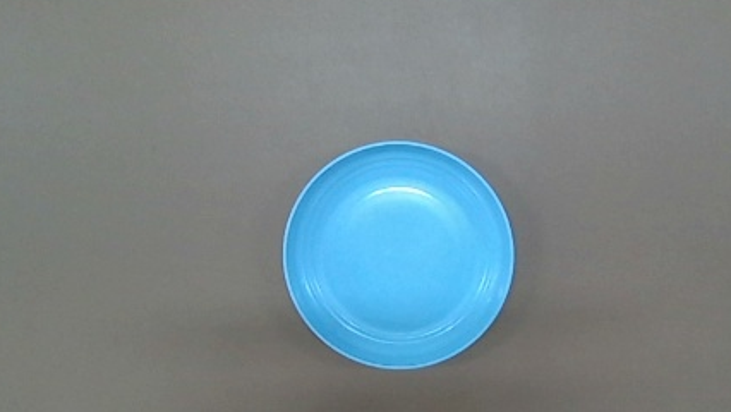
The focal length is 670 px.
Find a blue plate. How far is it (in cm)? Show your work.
Position in the image: (397, 254)
Edges: (283, 254), (515, 254)
Size in pixels = 515 - 283 = 232 px
Physical size ~ 19.8 cm
Depth = focal length * physical size / size in pixels = 670 * 19.8 / 232 = 57.2 cm
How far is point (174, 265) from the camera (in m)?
0.590
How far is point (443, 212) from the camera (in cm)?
58.3
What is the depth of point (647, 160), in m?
0.584
